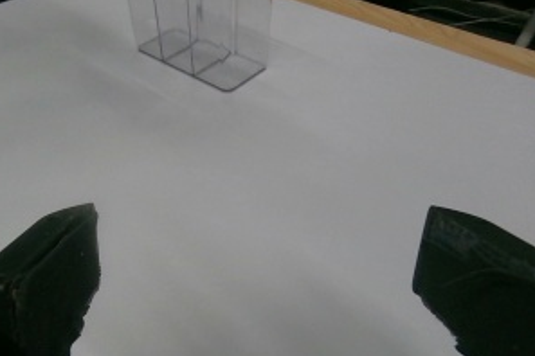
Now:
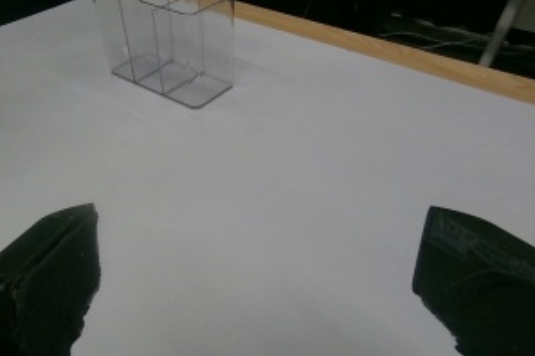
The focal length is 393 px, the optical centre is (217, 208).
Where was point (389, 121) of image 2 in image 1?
[434, 111]
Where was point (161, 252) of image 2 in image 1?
[192, 247]
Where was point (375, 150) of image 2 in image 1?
[419, 143]
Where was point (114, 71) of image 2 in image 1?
[141, 47]
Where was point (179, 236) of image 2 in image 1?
[210, 230]
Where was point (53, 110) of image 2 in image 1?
[77, 89]
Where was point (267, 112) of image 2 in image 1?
[302, 97]
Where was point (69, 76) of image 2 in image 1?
[93, 52]
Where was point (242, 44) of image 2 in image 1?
[275, 20]
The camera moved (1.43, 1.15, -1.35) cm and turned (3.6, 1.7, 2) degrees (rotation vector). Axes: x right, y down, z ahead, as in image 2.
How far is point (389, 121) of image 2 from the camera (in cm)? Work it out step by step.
Same point in image 1: (434, 111)
Lens distortion: small
Corrected for the turn = (434, 111) rotated by (-3.6, -1.7, -2) degrees = (413, 131)
Shift in x = 413 - 389 = 24 px
Pixels from centre = 413 - 217 = 196 px
Depth = (focal length * move right - pixels from centre * move ahead) / shift = (393 * 1.43 - 196 * (-1.35)) / 24 = (561.99 - (-264.6)) / 24 = 826.59 / 24 = 34.4 cm
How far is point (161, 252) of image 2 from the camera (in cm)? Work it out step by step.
Same point in image 1: (192, 247)
Lens distortion: small
Corrected for the turn = (192, 247) rotated by (-3.6, -1.7, -2) degrees = (182, 273)
Shift in x = 182 - 161 = 21 px
Pixels from centre = 182 - 217 = -35 px
Depth = (focal length * move right - pixels from centre * move ahead) / shift = (393 * 1.43 - (-35) * (-1.35)) / 21 = (561.99 - 47.25) / 21 = 514.74 / 21 = 24.5 cm
